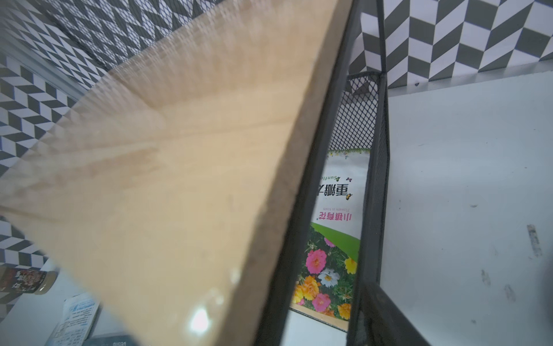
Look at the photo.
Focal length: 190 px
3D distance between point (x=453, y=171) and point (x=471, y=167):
1.4 cm
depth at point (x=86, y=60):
43.6 cm
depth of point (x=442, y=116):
22.1 cm
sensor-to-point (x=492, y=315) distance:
13.1 cm
